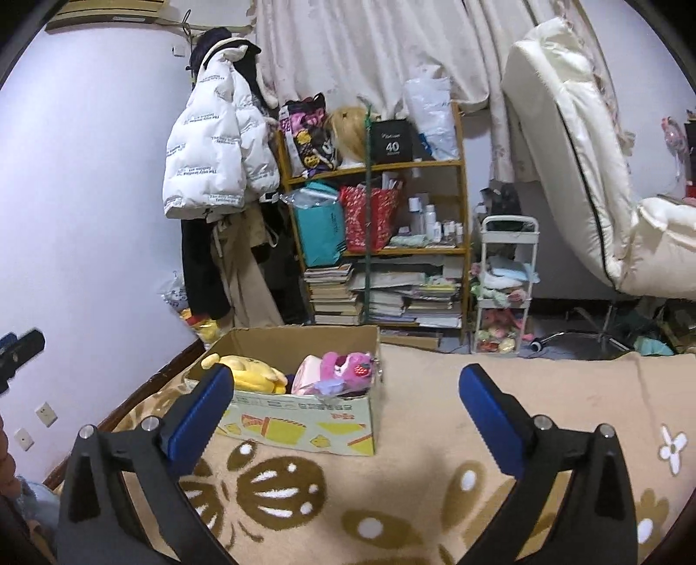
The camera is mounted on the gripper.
Input: distance camera pixel (x=441, y=187)
Output: 109.6 centimeters
Input: Camera-to-pixel (x=168, y=223) range?
Output: 107.9 centimeters
Input: Find the yellow plush toy and give the pixel. (Use skip if it's out of view.)
Output: (x=250, y=371)
Input: Give a pixel on the wooden shelf, and its distance along the optical axis in cm. (Use skip if it's out of view.)
Output: (x=406, y=251), 100.3 centimeters
Input: Give a pixel on a pink plush toy, and its distance along the optical axis in cm. (Use skip if it's out of view.)
Output: (x=348, y=367), 31.4 centimeters
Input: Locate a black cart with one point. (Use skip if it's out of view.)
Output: skip
